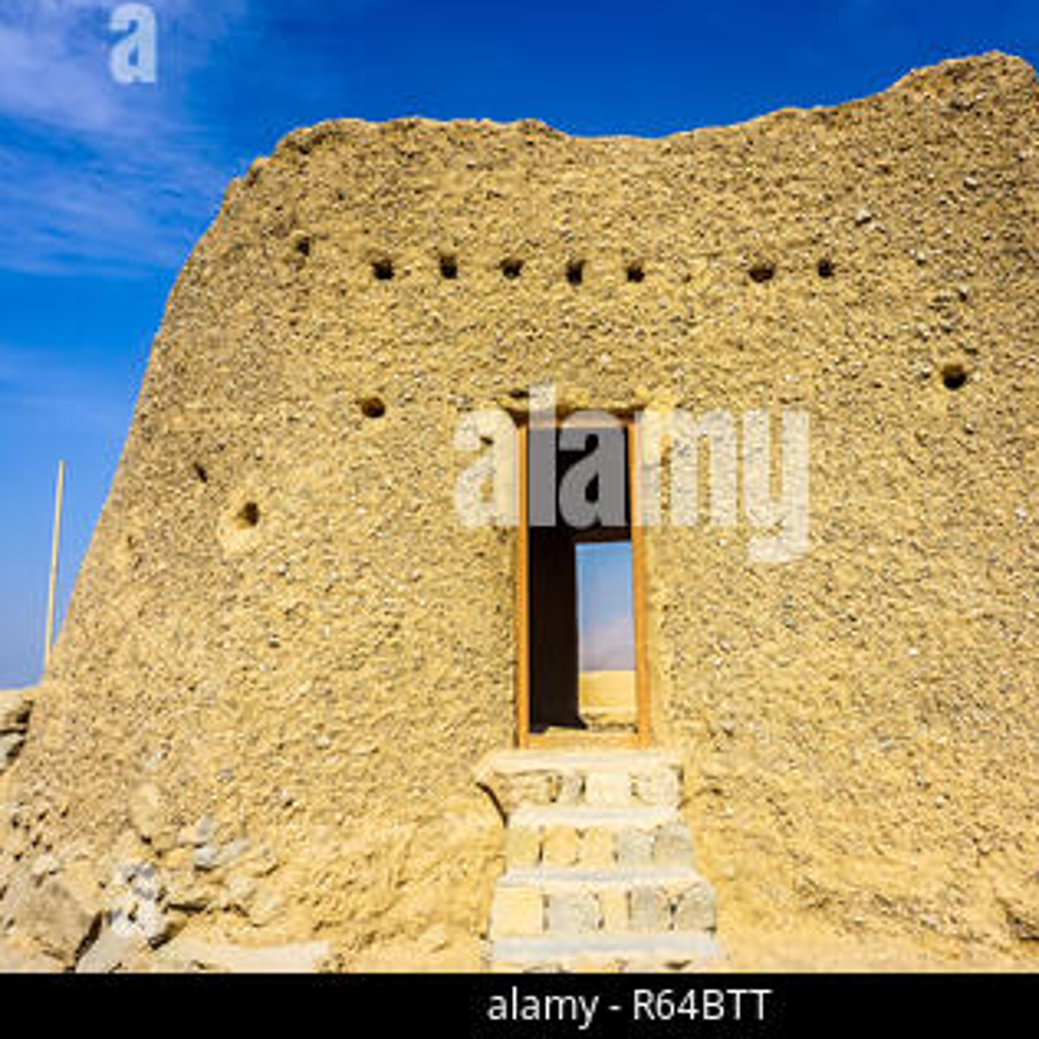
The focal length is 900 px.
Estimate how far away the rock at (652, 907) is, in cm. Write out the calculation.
Edge pixels: (628, 909), (672, 909)
Actual size ≈ 23.7 cm
Size in the image = 672 − 628 = 44 px
Distance = focal length × actual size / size in the image = 900 × 23.7 / 44 = 484.8 cm
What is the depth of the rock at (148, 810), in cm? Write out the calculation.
Edge pixels: (145, 783), (150, 844)
Actual size ≈ 38.0 cm
Size in the image = √((150 − 145)² + (844 − 783)²) = 61 px
Distance = focal length × actual size / size in the image = 900 × 38.0 / 61 = 560.7 cm
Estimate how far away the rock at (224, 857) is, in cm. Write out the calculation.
Edge pixels: (193, 857), (249, 847)
Actual size ≈ 34.2 cm
Size in the image = √((249 − 193)² + (857 − 847)²) = 57 px
Distance = focal length × actual size / size in the image = 900 × 34.2 / 57 = 540.0 cm
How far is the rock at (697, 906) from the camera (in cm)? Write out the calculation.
Edge pixels: (697, 881), (697, 932)
Actual size ≈ 27.0 cm
Size in the image = 932 − 881 = 51 px
Distance = focal length × actual size / size in the image = 900 × 27.0 / 51 = 476.5 cm
